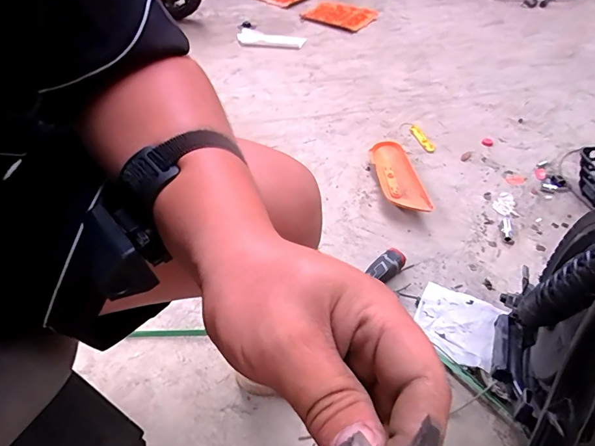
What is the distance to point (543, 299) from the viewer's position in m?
0.470

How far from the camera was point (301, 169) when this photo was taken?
39.3 centimetres

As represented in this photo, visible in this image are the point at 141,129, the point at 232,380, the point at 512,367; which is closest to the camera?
the point at 141,129

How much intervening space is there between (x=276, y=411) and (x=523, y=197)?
965 millimetres

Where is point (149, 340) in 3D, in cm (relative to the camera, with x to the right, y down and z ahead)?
(-31.1, 24.8, 86.7)

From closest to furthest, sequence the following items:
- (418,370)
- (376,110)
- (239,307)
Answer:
(418,370) → (239,307) → (376,110)

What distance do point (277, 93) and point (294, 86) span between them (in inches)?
3.78

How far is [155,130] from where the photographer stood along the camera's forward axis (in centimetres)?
27.4

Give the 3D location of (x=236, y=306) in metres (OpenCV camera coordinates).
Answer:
(-0.024, 0.033, 0.162)

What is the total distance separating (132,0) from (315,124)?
1206mm

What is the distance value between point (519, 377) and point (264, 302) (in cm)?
50.5

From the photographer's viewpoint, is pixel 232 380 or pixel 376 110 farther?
pixel 376 110

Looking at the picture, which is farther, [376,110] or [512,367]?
[376,110]

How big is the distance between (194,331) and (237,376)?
146mm

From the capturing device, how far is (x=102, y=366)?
826mm

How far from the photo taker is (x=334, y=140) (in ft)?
4.684

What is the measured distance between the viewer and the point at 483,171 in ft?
4.251

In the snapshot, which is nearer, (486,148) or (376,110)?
(486,148)

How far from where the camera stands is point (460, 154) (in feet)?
4.418

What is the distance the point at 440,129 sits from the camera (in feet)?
4.792

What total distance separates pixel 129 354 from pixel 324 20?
6.384 ft

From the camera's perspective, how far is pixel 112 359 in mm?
837

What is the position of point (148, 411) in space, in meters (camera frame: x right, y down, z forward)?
(-0.278, 0.355, 0.764)
